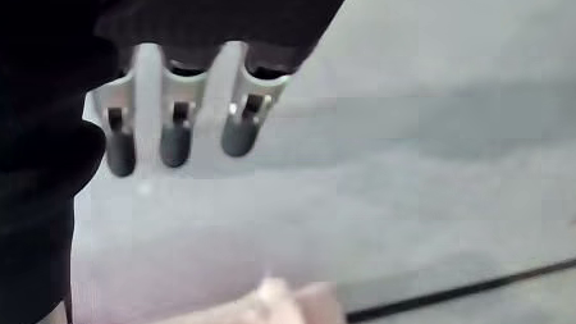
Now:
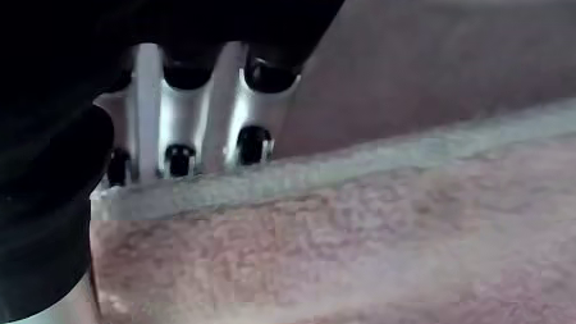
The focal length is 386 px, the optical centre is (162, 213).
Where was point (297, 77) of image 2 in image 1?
on the gripper
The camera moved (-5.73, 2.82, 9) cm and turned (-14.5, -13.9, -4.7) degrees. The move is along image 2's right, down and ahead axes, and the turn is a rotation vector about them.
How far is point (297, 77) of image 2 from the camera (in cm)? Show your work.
Match in image 1: it moves with the camera, so can't triangulate
Depth by eye ≈ 10.7 cm
